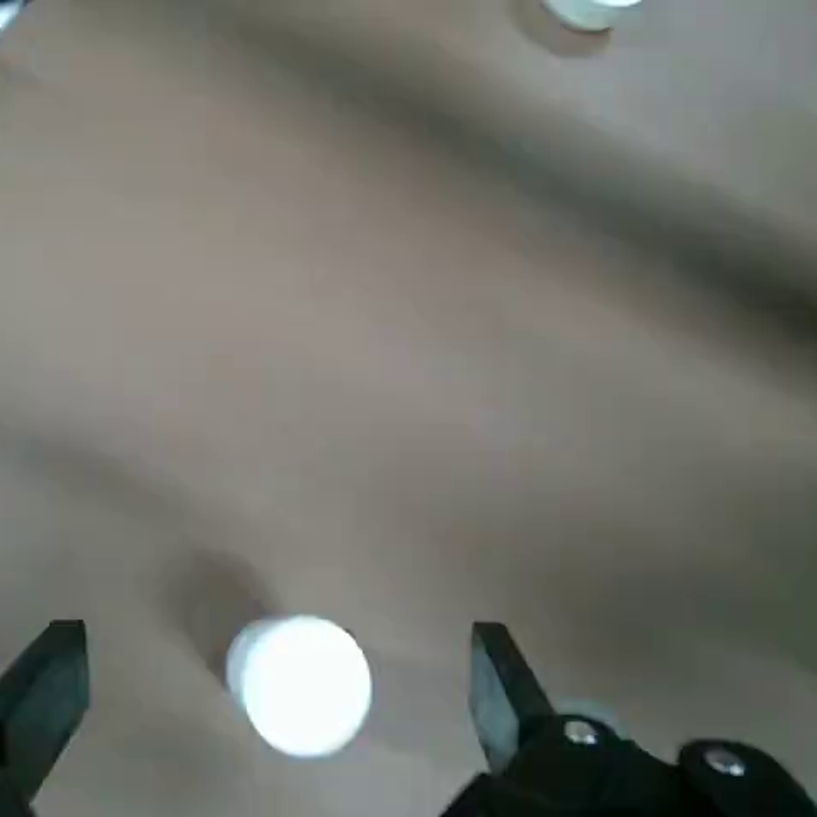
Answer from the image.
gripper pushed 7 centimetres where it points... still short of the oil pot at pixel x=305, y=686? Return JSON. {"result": true}
